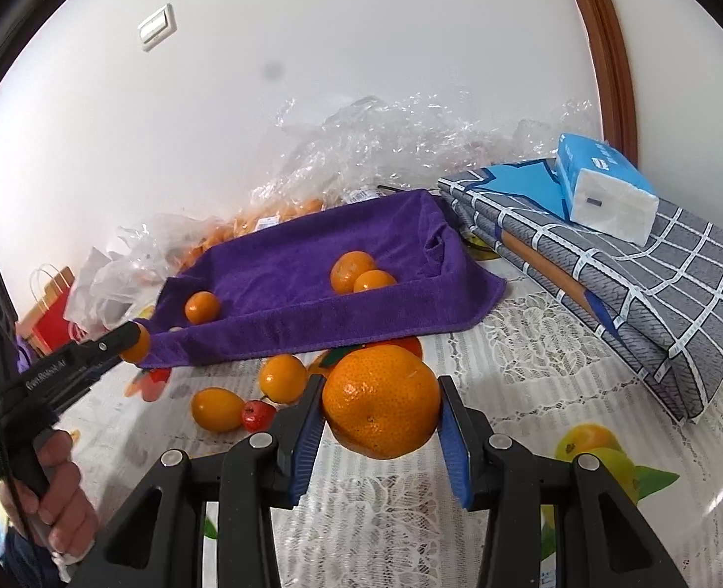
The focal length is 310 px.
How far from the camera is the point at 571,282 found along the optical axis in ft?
0.559

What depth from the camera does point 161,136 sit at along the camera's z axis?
47.1 centimetres

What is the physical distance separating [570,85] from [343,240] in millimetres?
506

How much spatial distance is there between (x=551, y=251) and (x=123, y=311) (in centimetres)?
77.3

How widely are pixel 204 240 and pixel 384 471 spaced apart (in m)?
0.489

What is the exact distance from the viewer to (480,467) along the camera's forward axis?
6.4cm

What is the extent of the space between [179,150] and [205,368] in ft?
1.597

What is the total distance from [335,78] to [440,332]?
45.1 cm

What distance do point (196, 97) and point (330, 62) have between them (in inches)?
10.40

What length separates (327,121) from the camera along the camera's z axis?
0.452 metres

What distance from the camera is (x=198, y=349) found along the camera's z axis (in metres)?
0.246

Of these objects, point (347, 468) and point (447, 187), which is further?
point (447, 187)

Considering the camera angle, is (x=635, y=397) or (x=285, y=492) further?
(x=635, y=397)

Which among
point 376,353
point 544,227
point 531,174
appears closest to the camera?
point 376,353

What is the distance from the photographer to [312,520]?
0.404 feet

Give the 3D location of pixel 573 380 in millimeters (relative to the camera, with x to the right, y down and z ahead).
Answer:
(124, 50, 142)

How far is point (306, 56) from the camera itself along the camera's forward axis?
0.394 meters

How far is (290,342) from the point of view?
0.229m

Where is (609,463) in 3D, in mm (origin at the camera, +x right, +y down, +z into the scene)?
(121, 83, 95)

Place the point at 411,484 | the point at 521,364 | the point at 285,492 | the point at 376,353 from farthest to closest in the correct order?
the point at 521,364 → the point at 411,484 → the point at 376,353 → the point at 285,492

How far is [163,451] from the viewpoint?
0.181m

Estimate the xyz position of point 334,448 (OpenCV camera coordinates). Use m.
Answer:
(-0.016, 0.088, 0.159)

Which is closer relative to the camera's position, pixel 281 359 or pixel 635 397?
pixel 635 397
